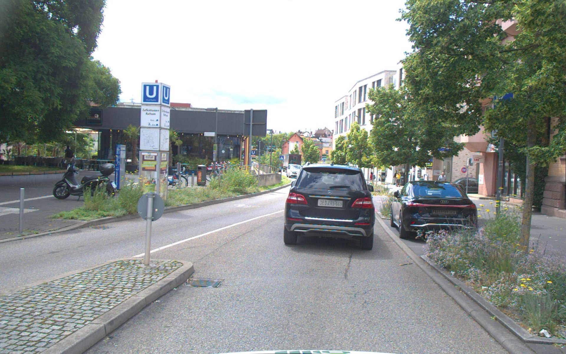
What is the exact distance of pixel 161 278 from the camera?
6.18 meters

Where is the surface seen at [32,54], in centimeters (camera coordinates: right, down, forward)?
(-948, -422, 1767)

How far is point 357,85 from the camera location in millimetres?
75279

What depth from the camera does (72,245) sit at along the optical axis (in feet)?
30.8

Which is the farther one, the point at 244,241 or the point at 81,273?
the point at 244,241

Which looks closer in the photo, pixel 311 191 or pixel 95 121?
pixel 311 191

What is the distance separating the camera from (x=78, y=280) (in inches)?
238

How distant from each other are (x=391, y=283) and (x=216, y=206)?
12.6m

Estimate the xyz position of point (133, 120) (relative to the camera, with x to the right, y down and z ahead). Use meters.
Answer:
(-11.07, -3.65, 34.16)

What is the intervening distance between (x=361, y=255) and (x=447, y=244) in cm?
162

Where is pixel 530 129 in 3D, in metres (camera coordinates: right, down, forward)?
(3.59, -0.62, 7.03)

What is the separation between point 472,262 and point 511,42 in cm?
350

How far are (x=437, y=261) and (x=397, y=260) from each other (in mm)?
956

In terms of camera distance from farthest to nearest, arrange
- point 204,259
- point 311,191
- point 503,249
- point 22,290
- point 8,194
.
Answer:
point 8,194 → point 311,191 → point 204,259 → point 503,249 → point 22,290

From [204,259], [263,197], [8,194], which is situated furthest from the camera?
[263,197]

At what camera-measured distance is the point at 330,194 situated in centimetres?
927

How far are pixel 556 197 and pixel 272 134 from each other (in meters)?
24.7

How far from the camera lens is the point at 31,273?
22.5 feet

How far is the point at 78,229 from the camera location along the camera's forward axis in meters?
11.4

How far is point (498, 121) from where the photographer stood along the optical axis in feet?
26.7

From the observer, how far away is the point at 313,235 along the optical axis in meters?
9.54

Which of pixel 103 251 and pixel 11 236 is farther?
pixel 11 236

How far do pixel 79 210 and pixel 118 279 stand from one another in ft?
25.9
